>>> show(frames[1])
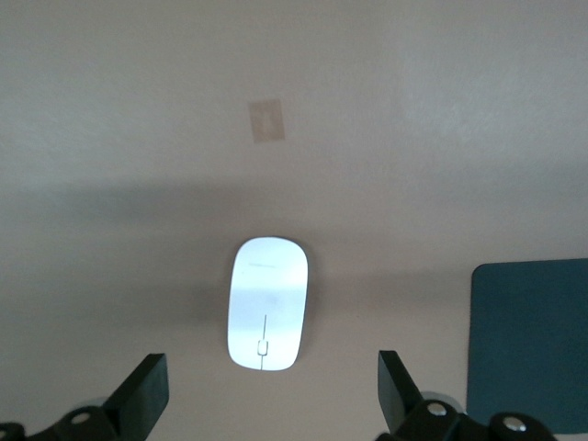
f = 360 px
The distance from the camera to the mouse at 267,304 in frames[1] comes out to 0.285 m.
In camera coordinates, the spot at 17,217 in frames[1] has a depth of 0.277 m.
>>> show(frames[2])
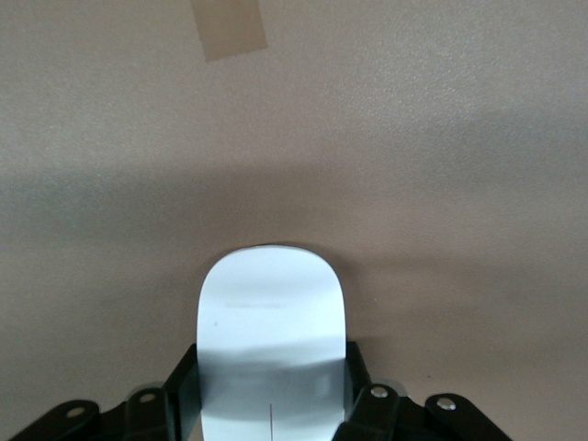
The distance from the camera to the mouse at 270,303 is 0.143 m.
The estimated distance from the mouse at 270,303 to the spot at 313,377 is 0.036 m.
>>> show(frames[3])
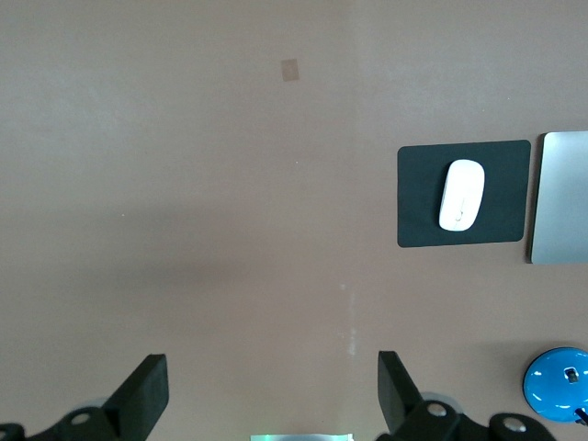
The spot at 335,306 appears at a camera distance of 0.610 m.
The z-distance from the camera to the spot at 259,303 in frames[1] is 0.285 m.
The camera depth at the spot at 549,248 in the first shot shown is 0.284 m.
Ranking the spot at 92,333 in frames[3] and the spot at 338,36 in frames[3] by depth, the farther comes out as the spot at 92,333 in frames[3].
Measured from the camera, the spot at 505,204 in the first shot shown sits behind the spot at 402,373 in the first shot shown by 0.149 m.
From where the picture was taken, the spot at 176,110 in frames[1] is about 0.261 m away.
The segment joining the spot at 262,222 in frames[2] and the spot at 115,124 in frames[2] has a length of 0.066 m.
